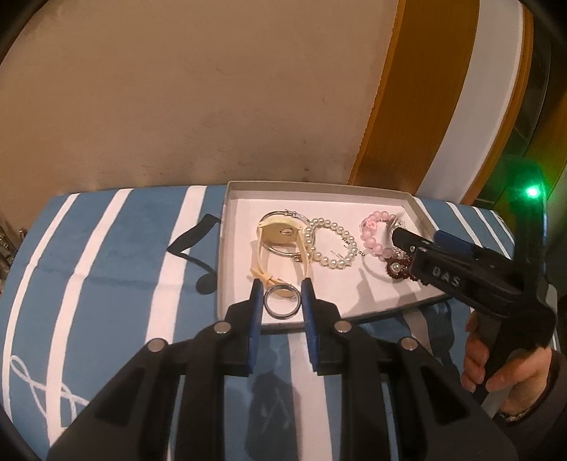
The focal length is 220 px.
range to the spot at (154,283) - 19.6 centimetres
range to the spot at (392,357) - 6.4 centimetres
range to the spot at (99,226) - 23.1 centimetres
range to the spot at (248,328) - 8.1 centimetres
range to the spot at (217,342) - 7.1 centimetres
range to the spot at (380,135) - 30.7 centimetres
